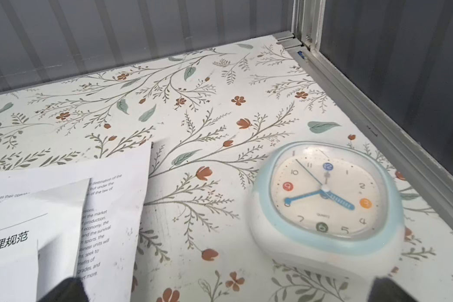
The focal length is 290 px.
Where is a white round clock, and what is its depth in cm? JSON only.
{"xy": [325, 205], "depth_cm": 20.4}
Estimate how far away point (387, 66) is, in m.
0.35
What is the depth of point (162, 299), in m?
0.20
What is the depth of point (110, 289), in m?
0.20
